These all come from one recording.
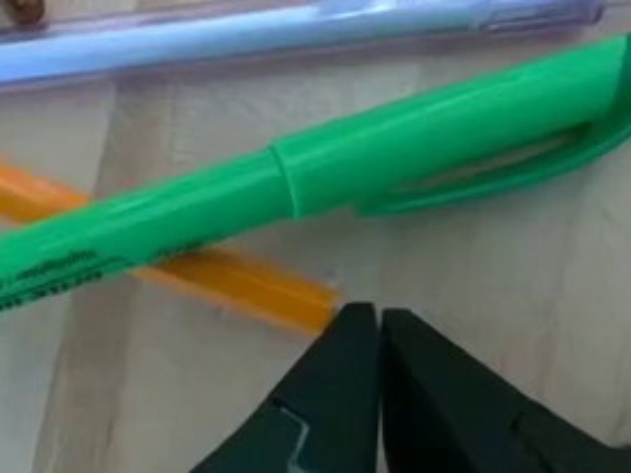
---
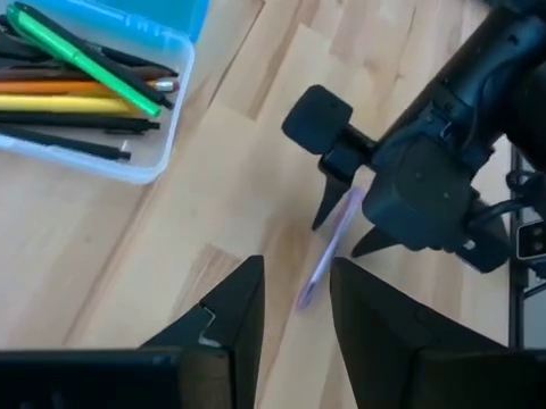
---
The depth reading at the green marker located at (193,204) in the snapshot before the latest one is 10.6 centimetres.
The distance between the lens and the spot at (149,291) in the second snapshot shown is 26.5 centimetres.
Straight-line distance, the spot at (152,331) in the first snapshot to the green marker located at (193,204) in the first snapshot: 2.7 centimetres.
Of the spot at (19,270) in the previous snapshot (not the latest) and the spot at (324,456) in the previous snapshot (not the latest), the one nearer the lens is the spot at (324,456) in the previous snapshot (not the latest).
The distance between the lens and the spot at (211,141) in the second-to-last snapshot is 12.1 centimetres.
